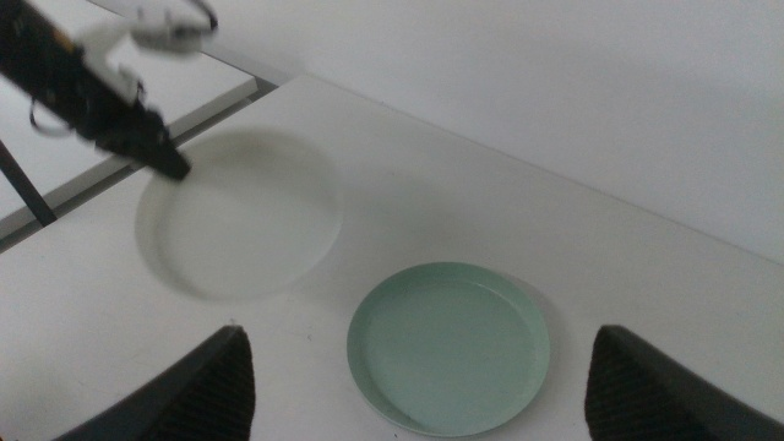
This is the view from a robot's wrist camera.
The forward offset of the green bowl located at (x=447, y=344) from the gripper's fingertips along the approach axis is 14.0in.
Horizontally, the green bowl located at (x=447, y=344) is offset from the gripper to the right.
